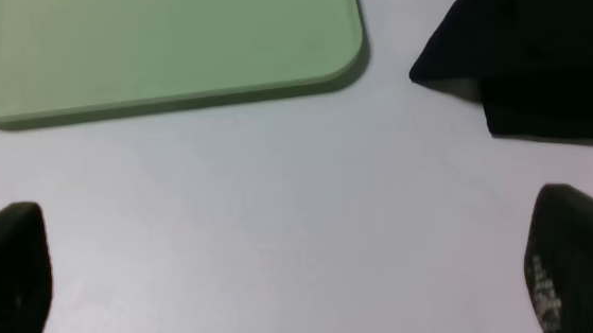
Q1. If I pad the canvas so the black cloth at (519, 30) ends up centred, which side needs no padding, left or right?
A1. Left.

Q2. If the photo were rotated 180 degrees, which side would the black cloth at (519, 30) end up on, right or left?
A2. Left.

